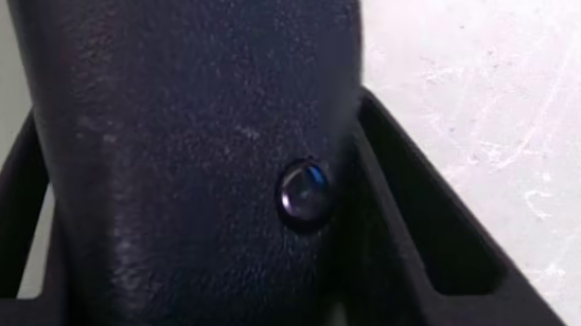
Please tell me the depth of the surface at (434, 260) as seen from the camera. Give it in mm. No need to be exact. 105 mm
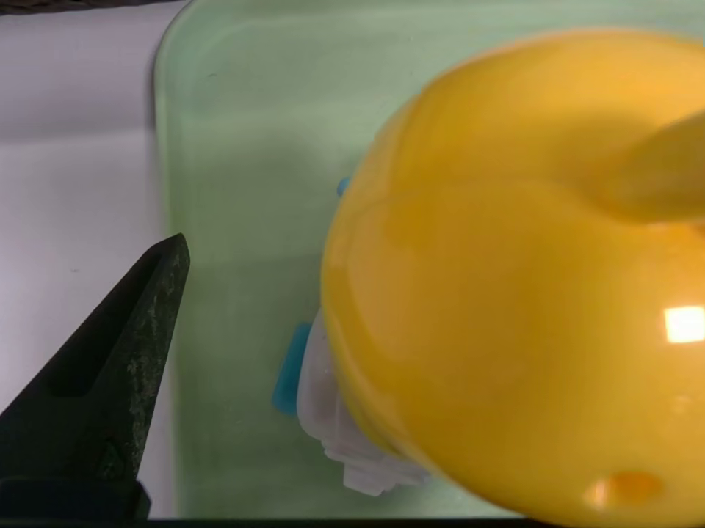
Please tell me the depth of the surface at (267, 250) as seen from the camera. Give it in mm. No need to be exact. 146 mm
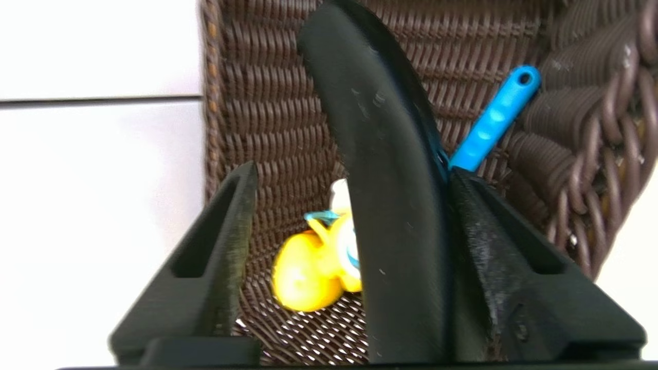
Please tell me the depth of the spoon at (494, 121) as seen from the camera. Give it in mm. No need to be exact. 176 mm
